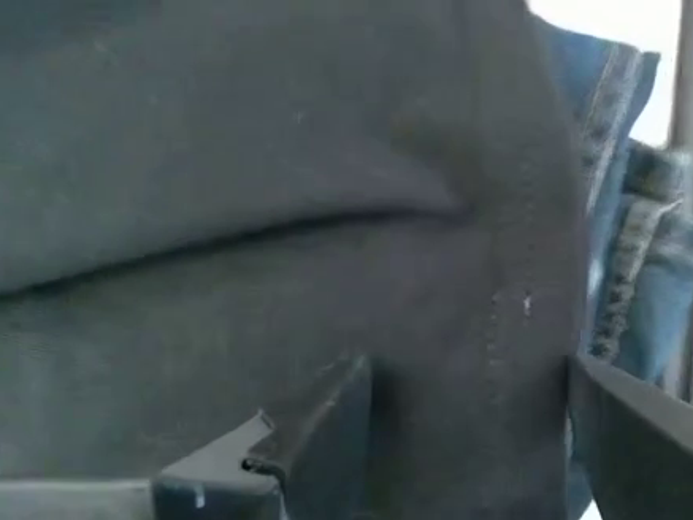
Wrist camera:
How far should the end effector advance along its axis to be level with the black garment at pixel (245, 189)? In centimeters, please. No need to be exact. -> 3 cm
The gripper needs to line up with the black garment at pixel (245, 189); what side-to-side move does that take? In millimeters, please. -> Left: 52 mm
